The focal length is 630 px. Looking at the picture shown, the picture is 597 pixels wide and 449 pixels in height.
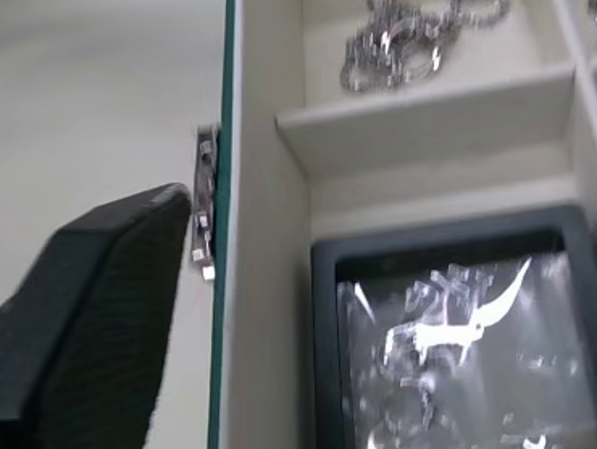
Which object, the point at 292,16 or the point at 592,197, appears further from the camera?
the point at 292,16

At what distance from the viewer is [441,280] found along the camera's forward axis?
16.3cm

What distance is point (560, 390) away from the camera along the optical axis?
0.14 m

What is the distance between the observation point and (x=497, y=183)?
0.19 metres

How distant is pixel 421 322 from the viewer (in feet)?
0.53

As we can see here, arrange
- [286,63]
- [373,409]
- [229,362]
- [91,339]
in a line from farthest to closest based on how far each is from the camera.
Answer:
[286,63] → [373,409] → [229,362] → [91,339]

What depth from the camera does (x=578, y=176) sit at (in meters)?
0.17

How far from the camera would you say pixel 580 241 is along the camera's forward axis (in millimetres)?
148

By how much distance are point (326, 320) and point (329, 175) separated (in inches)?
2.10

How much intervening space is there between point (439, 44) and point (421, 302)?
0.10 meters

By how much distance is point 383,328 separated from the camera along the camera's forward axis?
163mm

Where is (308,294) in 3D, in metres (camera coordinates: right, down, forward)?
(0.003, 0.020, 0.183)

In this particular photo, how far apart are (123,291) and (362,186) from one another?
133 millimetres

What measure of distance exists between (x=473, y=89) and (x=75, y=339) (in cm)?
12.5

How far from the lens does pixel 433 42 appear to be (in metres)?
0.21

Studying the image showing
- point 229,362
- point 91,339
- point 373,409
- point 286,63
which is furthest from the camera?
point 286,63

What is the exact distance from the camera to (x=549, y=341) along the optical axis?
0.15 meters

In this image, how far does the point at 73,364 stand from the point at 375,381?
0.346 feet

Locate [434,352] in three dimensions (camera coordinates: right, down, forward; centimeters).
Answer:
(3.4, 3.1, 15.7)

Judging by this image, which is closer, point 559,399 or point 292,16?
point 559,399

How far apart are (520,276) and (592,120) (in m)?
0.04

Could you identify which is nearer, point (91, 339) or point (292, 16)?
point (91, 339)

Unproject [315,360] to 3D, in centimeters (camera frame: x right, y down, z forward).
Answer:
(0.5, 3.4, 16.2)
